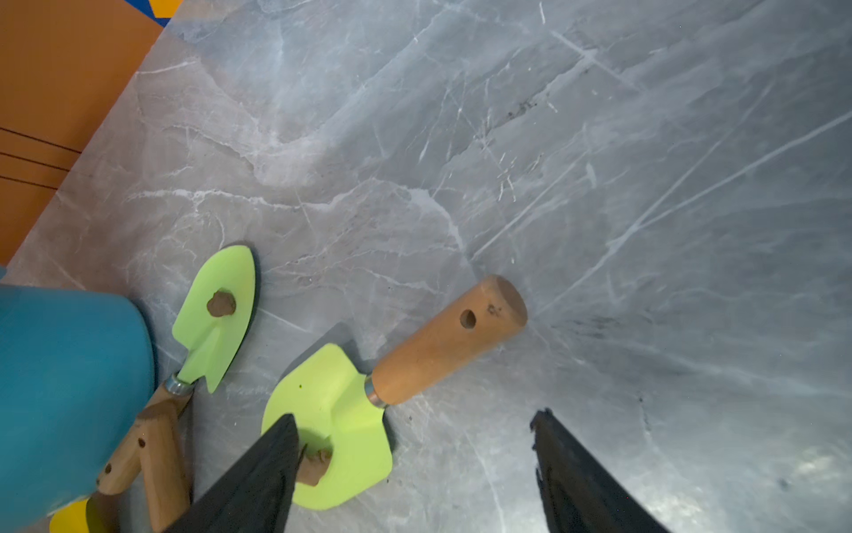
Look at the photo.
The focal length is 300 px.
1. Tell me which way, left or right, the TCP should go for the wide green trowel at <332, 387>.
Left
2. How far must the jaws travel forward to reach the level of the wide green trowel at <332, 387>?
6.3 centimetres
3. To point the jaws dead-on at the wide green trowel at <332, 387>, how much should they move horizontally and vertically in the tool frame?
5.1 centimetres to the left; 5.2 centimetres down
